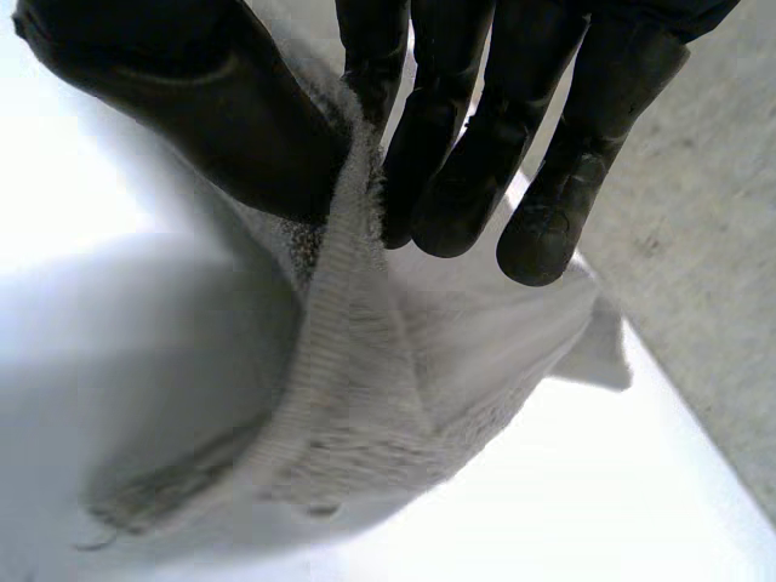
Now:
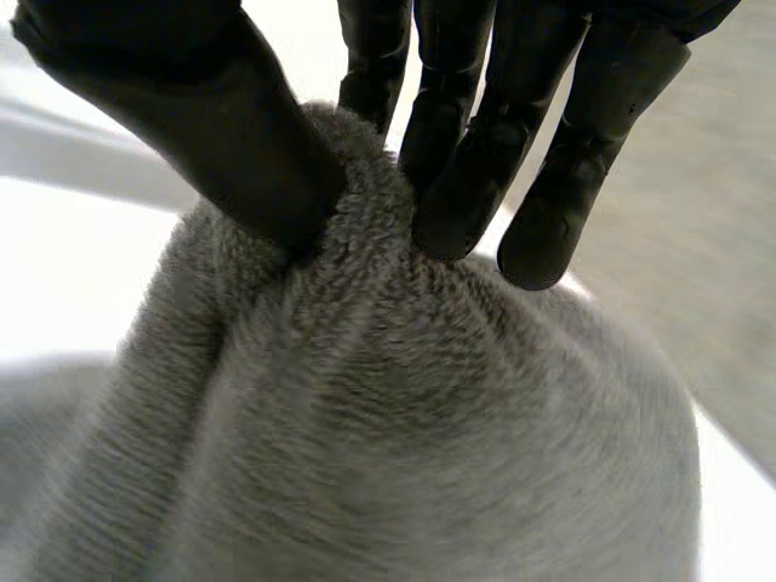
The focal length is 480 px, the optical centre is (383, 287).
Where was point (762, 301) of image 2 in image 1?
[647, 156]
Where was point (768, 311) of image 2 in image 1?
[650, 165]
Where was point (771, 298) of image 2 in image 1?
[655, 154]
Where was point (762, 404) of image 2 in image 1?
[628, 248]
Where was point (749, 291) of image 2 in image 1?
[639, 147]
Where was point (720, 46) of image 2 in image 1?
out of view
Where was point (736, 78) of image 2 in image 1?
out of view
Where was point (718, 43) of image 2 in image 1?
out of view
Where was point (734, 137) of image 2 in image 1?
out of view
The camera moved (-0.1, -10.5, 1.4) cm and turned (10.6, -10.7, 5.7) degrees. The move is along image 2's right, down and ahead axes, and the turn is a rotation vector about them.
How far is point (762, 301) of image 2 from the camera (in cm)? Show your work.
Same point in image 1: (647, 156)
Lens distortion: small
Corrected for the turn = (647, 156) rotated by (-10.6, 10.7, -5.7) degrees = (752, 205)
Parallax in y = 205 - 301 = -96 px
Pixels from centre = 205 - 287 = -82 px
Depth = (focal length · move down - pixels from centre · move ahead) / parallax = (480 · (-10.5) - (-82) · 1.4) / (-96) = (-5040 - (-114.8)) / (-96) = -4925.2 / (-96) = 51.3 cm
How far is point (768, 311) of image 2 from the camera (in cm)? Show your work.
Same point in image 1: (650, 165)
Lens distortion: small
Corrected for the turn = (650, 165) rotated by (-10.6, 10.7, -5.7) degrees = (758, 214)
Parallax in y = 214 - 311 = -97 px
Pixels from centre = 214 - 287 = -73 px
Depth = (focal length · move down - pixels from centre · move ahead) / parallax = (480 · (-10.5) - (-73) · 1.4) / (-97) = (-5040 - (-102.2)) / (-97) = -4937.8 / (-97) = 50.9 cm
